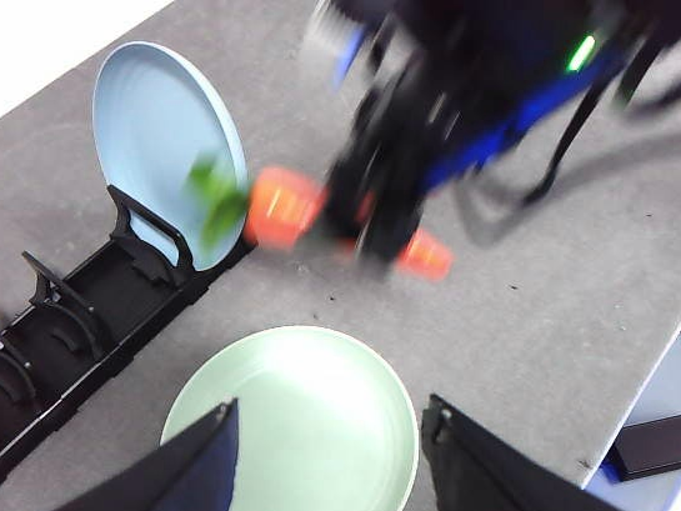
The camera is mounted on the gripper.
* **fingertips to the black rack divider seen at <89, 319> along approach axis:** 35.9 centimeters
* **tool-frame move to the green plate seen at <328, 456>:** Left: 0.4 centimeters; down: 19.8 centimeters; forward: 25.8 centimeters
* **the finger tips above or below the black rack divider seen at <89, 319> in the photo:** Below
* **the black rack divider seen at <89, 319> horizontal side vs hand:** Left
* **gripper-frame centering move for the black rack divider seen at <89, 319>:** Left: 21.9 centimeters; down: 12.3 centimeters
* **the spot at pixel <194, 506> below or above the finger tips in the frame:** Below
